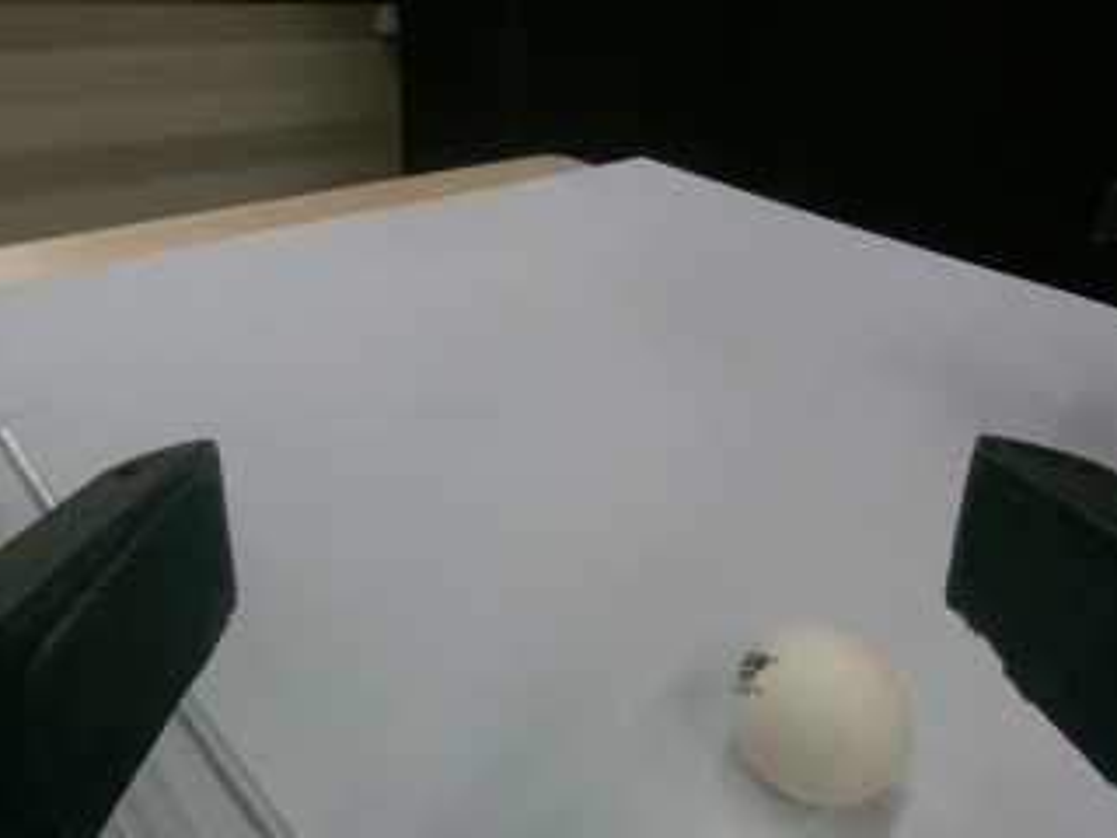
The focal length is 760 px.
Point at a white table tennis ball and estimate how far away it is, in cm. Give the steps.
Pixel: (825, 717)
Opposite edges: (734, 715), (909, 715)
Size in the image = 909 - 734 = 175 px
Physical size: about 3.9 cm
Distance from the camera = focal length * physical size / size in the image = 760 * 3.9 / 175 = 16.9 cm
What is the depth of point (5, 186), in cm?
133.4
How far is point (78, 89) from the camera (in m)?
1.34
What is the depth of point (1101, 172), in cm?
62.1
